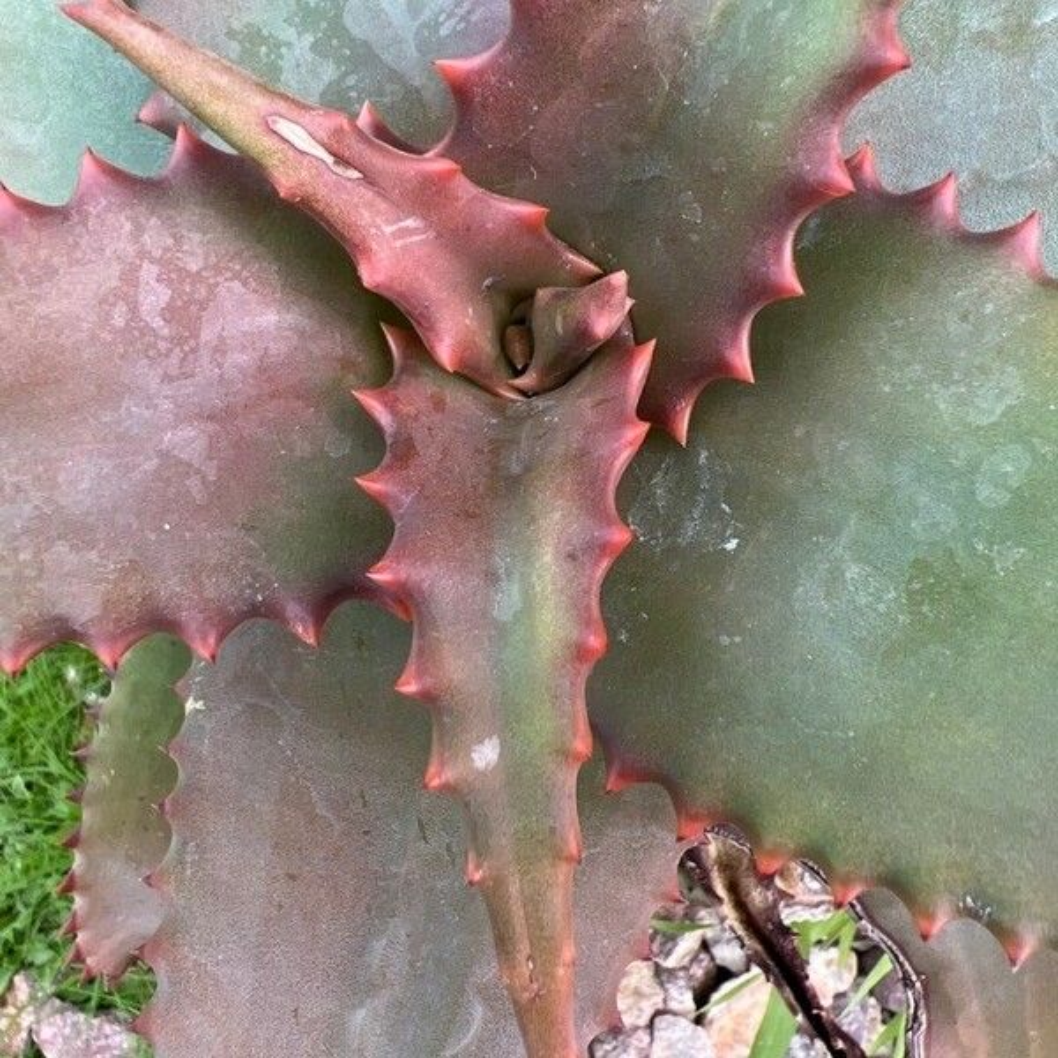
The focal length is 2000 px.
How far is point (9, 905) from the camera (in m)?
1.040
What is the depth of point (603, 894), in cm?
68.2
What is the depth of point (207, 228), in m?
0.558
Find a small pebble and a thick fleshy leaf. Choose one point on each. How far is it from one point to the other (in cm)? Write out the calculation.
Small pebble: pixel (737, 1014), depth: about 88.9 cm
Thick fleshy leaf: pixel (506, 628), depth: about 51.4 cm
Difference in the image plane: about 21.4 cm
Depth difference = 88.9 - 51.4 = 37.5 cm
Distance = sqrt(difference in the image plane^2 + depth difference^2) = sqrt(21.4^2 + 37.5^2) = 43.2 cm
